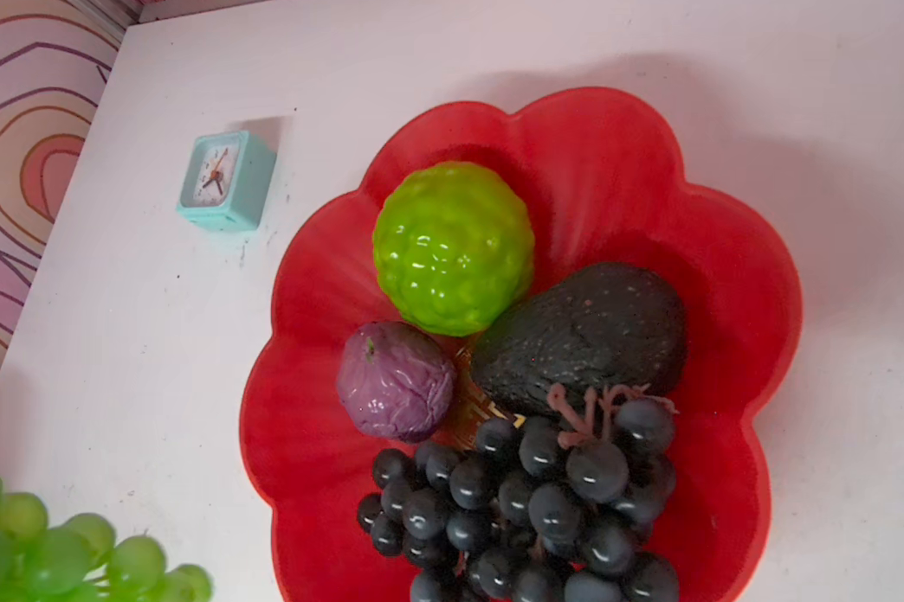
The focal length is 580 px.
Q1. how wide the bumpy lime-green ball is in meters?
A1. About 0.072 meters.

Q2. Which one is deeper in the image, the bumpy lime-green ball or the scalloped glossy red plastic bowl?
A2. The bumpy lime-green ball.

